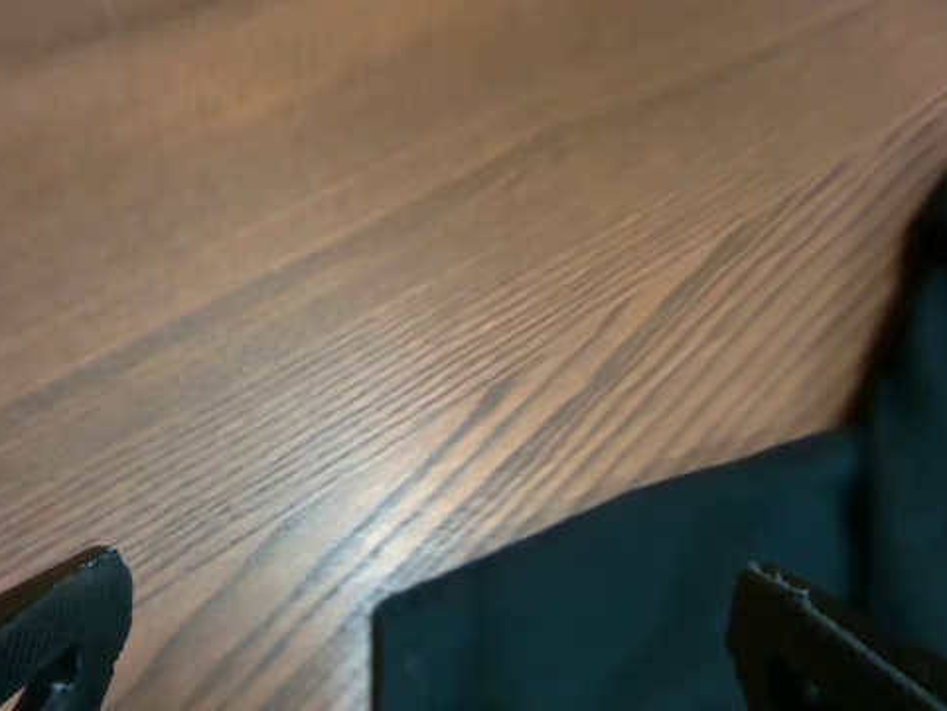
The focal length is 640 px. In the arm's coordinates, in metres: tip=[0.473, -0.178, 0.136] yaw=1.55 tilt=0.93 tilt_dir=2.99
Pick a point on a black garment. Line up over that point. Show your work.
Black garment: pixel (902, 506)
Where the gripper would land: (360, 637)
Error right in the image ≈ 0.204 m
Error up in the image ≈ 0.048 m
Image right, in the arm's axes = (cos(yaw), sin(yaw)) = (cos(1.55), sin(1.55)) = (0.021, 1.000)
Image up, in the arm's axes = (-sin(yaw), cos(yaw)) = (-1.000, 0.021)
Move = error right × image right + error up × image up = 0.204 × (0.021, 1.000) + 0.048 × (-1.000, 0.021) = (-0.044, 0.205) m
Target = tip + move = (0.473, -0.178) + (-0.044, 0.205) = (0.429, 0.027) m
Distance to move = √((-0.044)² + 0.205²) = 0.210 m
Lined up before moving (within 0.02 m)? 0.210 ≥ 0.02, so no
